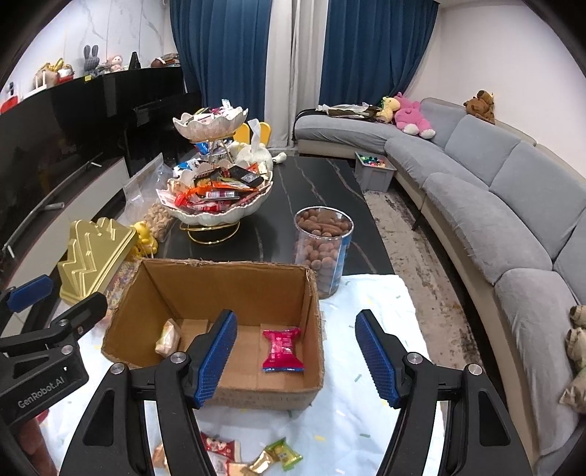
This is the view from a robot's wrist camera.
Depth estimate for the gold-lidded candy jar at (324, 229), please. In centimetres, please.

~38.7 centimetres

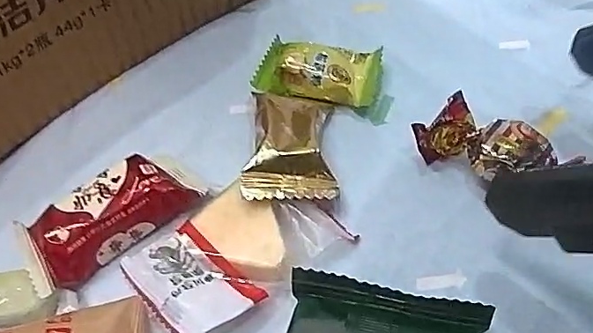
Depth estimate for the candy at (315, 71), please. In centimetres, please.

~18.5 centimetres

